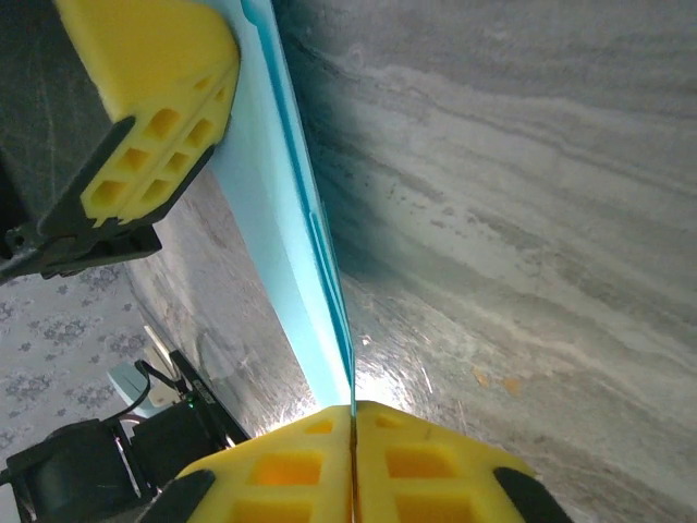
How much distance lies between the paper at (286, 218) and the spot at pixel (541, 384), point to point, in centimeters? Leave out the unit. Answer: 8.3
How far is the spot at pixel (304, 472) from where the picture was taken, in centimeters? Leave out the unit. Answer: 7.2
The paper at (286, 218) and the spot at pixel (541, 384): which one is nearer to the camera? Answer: spot at pixel (541, 384)
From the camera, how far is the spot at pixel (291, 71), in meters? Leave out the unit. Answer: 0.104
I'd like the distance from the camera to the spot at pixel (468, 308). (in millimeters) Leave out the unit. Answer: 85
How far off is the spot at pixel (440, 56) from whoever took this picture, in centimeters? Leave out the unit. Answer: 6.9
